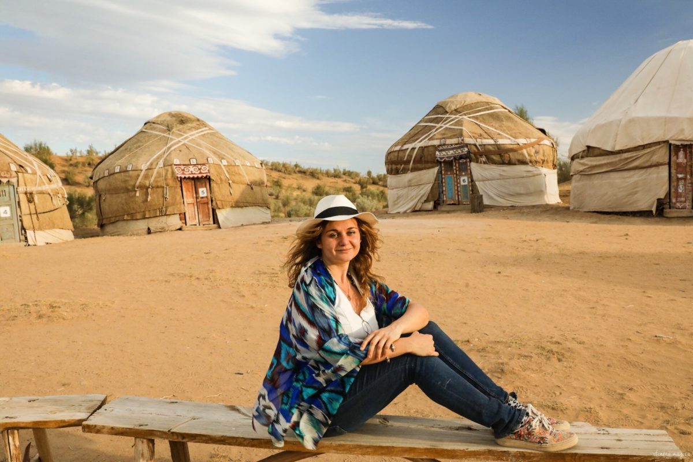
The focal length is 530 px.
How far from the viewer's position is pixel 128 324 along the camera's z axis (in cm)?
480

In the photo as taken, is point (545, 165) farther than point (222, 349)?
Yes

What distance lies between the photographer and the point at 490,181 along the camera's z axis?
16281 millimetres

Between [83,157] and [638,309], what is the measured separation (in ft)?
104

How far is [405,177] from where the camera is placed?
17641 millimetres

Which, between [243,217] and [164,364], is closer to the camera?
[164,364]

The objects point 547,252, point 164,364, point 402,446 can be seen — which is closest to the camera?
point 402,446

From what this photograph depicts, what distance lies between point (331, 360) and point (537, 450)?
0.75 m

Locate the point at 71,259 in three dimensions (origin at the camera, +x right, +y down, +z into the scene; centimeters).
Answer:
(-470, 49, 902)

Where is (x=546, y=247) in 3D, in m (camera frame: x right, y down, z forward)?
(3.05, 0.25, 8.03)

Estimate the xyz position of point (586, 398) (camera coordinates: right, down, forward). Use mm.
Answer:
(1352, 945, 2969)

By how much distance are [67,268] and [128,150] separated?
834cm

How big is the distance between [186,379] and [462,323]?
2.31m

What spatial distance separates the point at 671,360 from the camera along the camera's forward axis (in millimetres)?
3461

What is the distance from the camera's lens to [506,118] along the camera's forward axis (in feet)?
57.2

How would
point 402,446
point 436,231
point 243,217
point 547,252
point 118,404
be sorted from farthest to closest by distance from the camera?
1. point 243,217
2. point 436,231
3. point 547,252
4. point 118,404
5. point 402,446

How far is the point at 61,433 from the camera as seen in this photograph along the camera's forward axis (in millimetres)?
2887

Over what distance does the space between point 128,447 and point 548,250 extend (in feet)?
21.4

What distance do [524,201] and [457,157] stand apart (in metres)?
2.46

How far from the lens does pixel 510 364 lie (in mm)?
3500

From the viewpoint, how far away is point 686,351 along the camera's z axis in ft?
11.8

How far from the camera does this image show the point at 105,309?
5.29 meters

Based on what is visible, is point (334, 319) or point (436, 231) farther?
point (436, 231)
